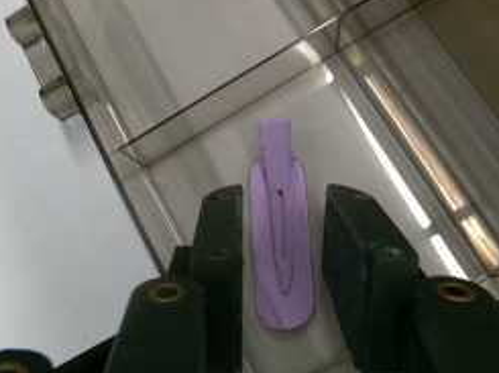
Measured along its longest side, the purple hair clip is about 5 centimeters.
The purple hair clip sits 9 centimeters from the camera.
